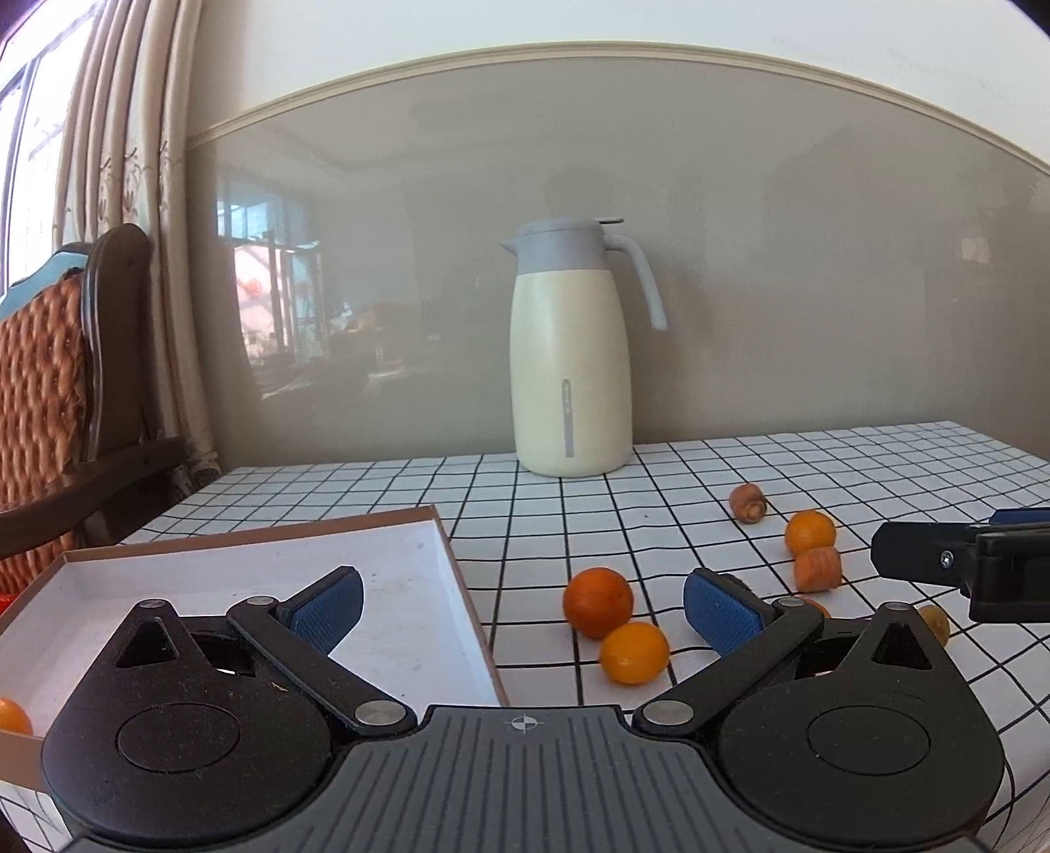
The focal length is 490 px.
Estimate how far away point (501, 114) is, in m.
0.541
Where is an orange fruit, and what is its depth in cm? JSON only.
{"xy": [636, 653], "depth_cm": 21.2}
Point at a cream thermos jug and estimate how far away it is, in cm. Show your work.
Position in the image: (570, 362)
Opposite edges: (579, 218), (596, 474)
Span in the image = √((596 - 579)² + (474 - 218)²) = 257 px
Physical span ≈ 26.7 cm
Depth = focal length · physical span / span in the image = 490 · 26.7 / 257 = 50.9 cm
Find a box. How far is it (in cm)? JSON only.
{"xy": [417, 641], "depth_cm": 26.5}
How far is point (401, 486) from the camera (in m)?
0.528
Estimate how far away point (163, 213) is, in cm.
53.0
